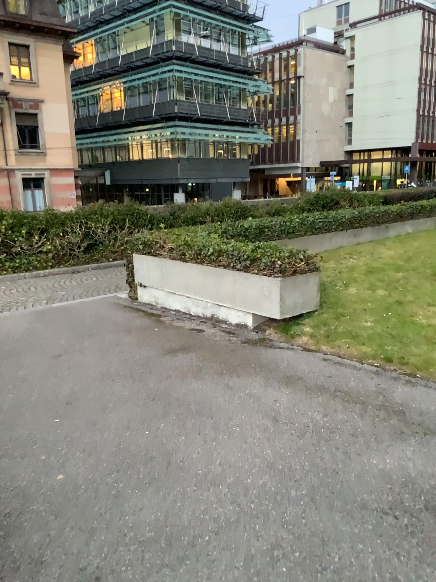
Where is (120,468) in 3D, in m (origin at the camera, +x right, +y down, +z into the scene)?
(-0.51, 0.98, 2.56)

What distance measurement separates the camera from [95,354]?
14.6ft

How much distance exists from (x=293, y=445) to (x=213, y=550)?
882 mm

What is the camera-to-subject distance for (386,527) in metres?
2.04

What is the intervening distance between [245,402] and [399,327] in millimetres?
1947

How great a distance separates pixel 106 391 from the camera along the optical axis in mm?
3602

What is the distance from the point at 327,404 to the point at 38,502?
1821 mm

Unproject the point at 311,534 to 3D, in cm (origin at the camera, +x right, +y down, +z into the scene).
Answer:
(39, 105, 202)

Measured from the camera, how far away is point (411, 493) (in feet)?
7.41

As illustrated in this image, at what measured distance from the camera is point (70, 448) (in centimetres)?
281

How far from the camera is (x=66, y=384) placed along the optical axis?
378 cm

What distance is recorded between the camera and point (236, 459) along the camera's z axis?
2.60m

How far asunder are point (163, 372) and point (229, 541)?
1.99 metres

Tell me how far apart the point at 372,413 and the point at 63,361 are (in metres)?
2.68

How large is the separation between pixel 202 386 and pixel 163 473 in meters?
1.12

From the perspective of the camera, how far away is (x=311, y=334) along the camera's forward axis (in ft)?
15.2

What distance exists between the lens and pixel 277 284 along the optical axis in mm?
4941

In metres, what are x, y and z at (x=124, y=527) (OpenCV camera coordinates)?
(-0.40, 1.06, 2.11)
